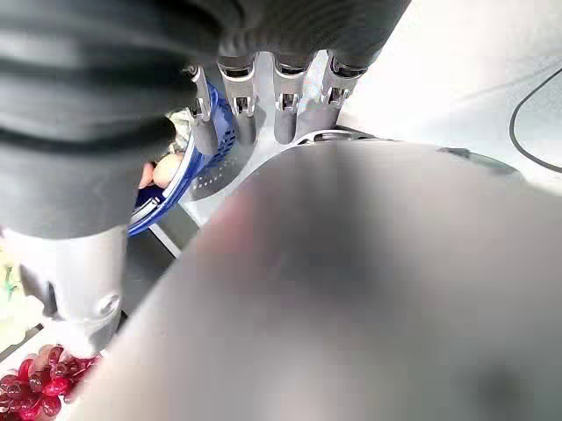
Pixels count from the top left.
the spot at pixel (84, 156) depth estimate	8 cm.
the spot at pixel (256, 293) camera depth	7 cm.
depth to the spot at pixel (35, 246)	8 cm.
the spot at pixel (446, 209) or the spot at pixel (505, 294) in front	The spot at pixel (505, 294).
